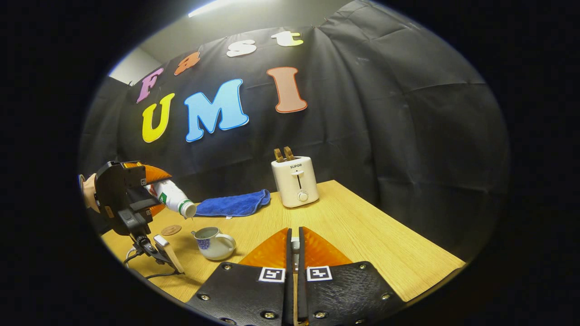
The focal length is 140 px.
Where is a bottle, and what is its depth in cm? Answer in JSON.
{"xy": [172, 202], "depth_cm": 19.4}
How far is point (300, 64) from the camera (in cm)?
64.7
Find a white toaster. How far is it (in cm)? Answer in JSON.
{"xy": [295, 178], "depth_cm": 43.6}
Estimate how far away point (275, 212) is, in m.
0.444
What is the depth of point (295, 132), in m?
0.691
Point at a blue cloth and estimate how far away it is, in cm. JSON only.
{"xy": [240, 205], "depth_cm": 47.5}
